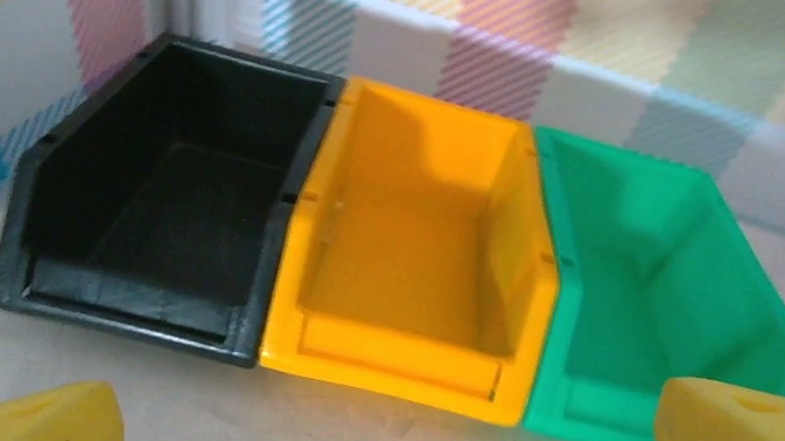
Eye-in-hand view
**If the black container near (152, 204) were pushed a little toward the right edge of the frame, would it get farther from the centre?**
no

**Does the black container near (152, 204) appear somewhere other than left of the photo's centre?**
no

